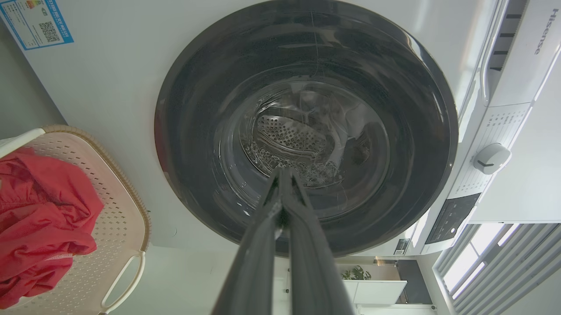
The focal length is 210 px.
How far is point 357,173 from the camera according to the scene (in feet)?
1.253

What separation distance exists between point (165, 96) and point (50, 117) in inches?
11.53

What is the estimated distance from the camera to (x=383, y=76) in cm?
25.9

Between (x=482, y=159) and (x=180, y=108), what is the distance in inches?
19.11

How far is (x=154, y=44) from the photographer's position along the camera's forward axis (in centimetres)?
28.4

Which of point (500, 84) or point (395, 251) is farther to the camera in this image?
point (395, 251)

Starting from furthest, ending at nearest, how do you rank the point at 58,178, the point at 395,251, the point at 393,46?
the point at 395,251
the point at 58,178
the point at 393,46

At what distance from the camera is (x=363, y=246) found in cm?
43.3

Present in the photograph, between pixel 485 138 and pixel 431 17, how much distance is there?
8.40 inches

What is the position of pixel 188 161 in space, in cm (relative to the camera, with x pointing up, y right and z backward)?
(1.0, -15.9, -36.4)

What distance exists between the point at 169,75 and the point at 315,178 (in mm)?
294

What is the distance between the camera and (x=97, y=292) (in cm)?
35.6

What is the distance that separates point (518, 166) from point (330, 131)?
341 millimetres

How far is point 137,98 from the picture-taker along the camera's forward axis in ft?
1.092

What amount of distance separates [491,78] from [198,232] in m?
0.624

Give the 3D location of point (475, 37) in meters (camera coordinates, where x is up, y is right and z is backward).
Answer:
(0.156, 0.233, -0.242)

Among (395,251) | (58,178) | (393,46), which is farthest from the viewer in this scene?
(395,251)

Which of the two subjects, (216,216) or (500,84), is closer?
(500,84)

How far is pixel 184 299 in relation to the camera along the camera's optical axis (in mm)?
827

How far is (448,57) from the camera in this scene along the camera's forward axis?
25.7 cm

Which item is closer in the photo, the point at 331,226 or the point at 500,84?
the point at 500,84

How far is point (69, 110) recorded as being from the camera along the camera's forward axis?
1.190 feet

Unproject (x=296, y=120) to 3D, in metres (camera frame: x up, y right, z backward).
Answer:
(0.080, 0.024, -0.358)
